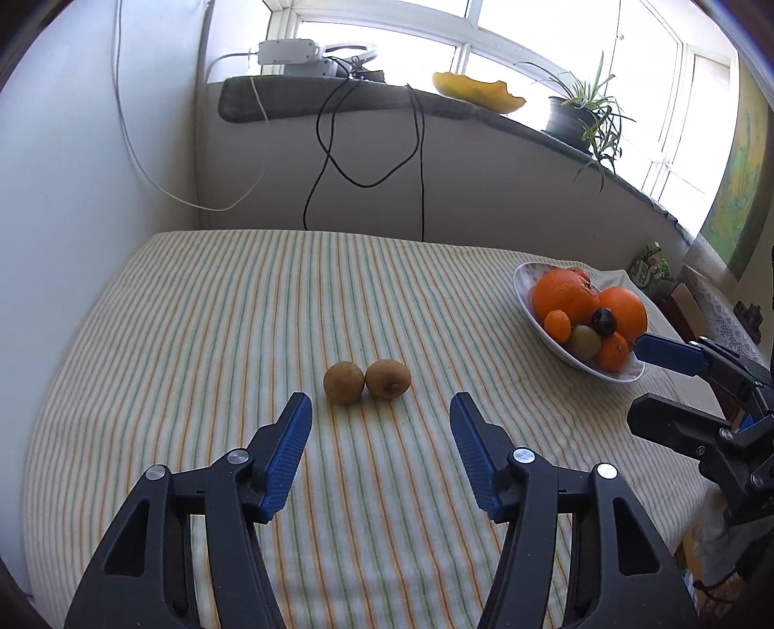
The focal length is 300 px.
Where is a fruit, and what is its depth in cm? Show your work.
Location: (388, 379)
Endpoints: (368, 388), (407, 369)
Apparent size = sqrt((407 - 368)^2 + (388 - 369)^2) = 43 px
Real size: about 2.7 cm
Distance from the camera = focal length * real size / apparent size = 300 * 2.7 / 43 = 18.8 cm
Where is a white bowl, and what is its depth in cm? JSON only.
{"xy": [528, 274], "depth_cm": 29.3}
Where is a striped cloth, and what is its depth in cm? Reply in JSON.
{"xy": [192, 352], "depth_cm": 18.1}
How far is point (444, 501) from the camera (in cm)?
13.8
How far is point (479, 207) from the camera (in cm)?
52.9
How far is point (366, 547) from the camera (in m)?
0.11
